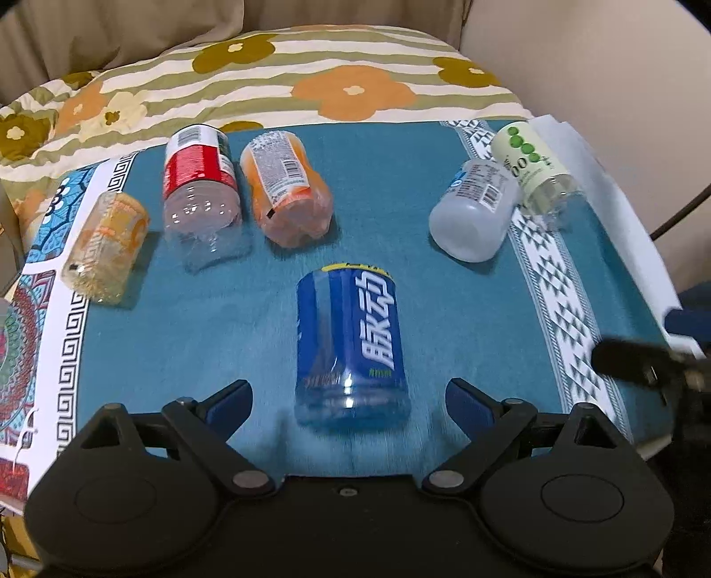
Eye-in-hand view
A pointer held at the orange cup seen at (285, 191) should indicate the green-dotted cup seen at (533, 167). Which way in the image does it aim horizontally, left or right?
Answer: right
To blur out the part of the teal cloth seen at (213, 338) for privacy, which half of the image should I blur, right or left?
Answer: left
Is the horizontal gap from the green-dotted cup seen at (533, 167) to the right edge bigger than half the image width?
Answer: no
